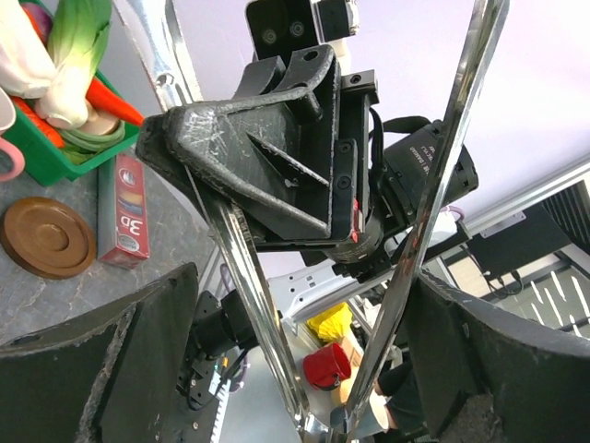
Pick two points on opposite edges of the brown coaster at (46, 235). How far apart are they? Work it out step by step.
Real span ≈ 10.8 cm
Edge pixels: (12, 203), (81, 272)
Span in pixels = √((81 - 12)² + (272 - 203)²) = 98 px
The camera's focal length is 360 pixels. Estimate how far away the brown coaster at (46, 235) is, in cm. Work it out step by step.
Distance = focal length · real span / span in pixels = 360 · 10.8 / 98 = 39.7 cm
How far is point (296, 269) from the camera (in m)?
0.894
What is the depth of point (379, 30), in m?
0.653
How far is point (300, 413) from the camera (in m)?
0.167
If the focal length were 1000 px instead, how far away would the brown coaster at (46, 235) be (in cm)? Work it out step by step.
Distance = focal length · real span / span in pixels = 1000 · 10.8 / 98 = 110.2 cm
